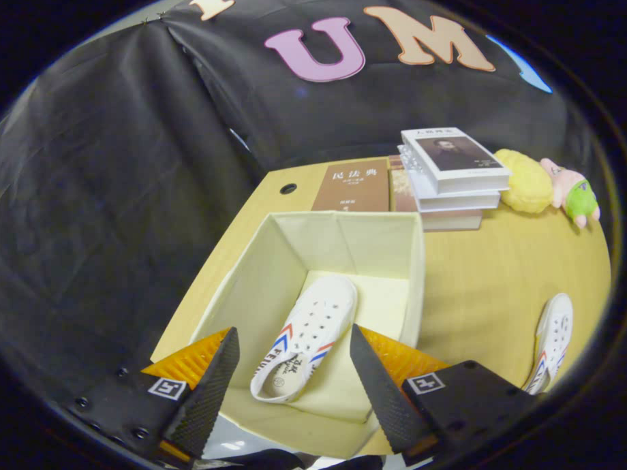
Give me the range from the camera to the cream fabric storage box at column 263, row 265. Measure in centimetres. 27.4 cm
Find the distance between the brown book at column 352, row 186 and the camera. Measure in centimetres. 50.8 cm
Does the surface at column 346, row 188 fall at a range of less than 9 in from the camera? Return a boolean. false
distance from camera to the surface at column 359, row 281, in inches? 13.6 in
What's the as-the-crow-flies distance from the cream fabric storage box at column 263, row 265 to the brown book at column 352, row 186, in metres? 0.331 m
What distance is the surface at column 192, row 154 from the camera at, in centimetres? 71.1 cm
